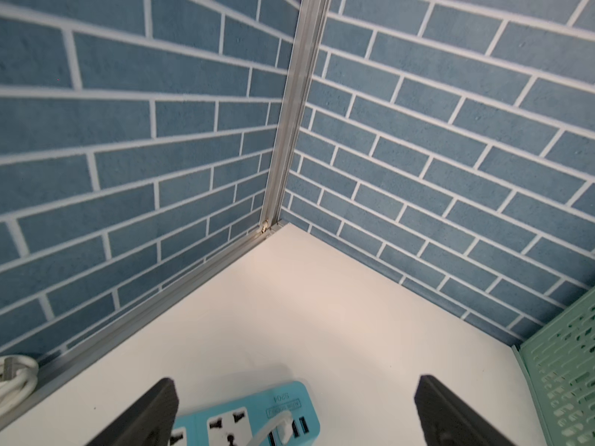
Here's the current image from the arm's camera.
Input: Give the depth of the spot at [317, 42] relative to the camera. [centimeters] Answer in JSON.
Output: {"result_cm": 41.3}
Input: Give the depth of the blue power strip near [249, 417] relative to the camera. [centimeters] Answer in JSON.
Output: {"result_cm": 22.2}
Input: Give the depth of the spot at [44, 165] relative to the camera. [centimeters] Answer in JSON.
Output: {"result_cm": 21.0}
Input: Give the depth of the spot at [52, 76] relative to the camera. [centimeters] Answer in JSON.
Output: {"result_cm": 19.3}
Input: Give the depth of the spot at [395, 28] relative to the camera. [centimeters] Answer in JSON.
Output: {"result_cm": 37.2}
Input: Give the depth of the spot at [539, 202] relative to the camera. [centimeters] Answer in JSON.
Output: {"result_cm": 35.6}
